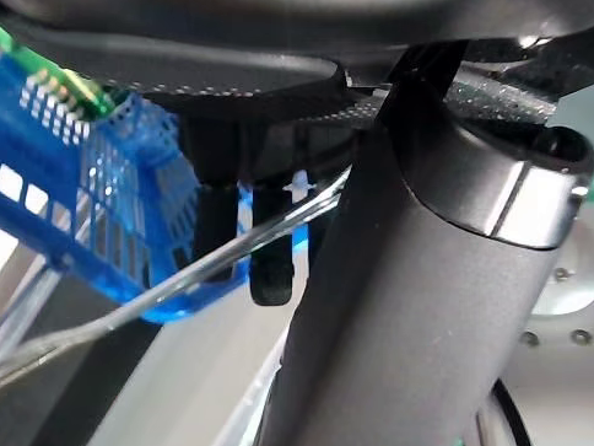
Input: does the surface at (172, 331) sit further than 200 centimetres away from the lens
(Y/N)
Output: N.
